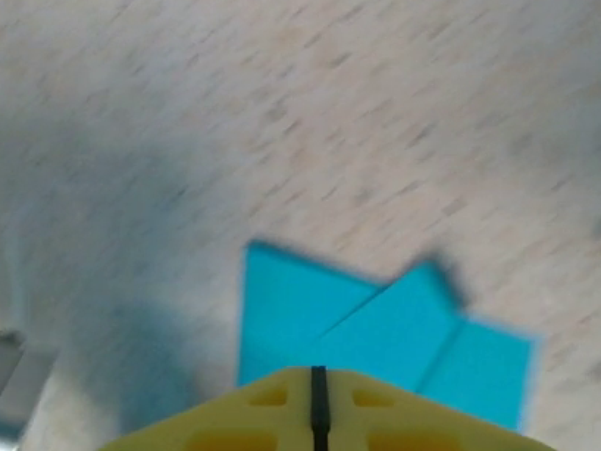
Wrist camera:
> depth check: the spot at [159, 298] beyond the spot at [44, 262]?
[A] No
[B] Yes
[A] No
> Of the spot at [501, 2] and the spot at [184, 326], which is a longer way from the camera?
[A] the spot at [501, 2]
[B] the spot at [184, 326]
[B] the spot at [184, 326]
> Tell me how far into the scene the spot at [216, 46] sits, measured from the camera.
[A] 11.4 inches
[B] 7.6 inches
[B] 7.6 inches
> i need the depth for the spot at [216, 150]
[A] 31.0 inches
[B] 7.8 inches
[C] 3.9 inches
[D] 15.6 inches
[B] 7.8 inches
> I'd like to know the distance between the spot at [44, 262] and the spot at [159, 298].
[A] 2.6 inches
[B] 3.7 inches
[B] 3.7 inches
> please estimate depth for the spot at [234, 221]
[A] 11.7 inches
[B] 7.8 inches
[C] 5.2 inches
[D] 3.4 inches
[B] 7.8 inches
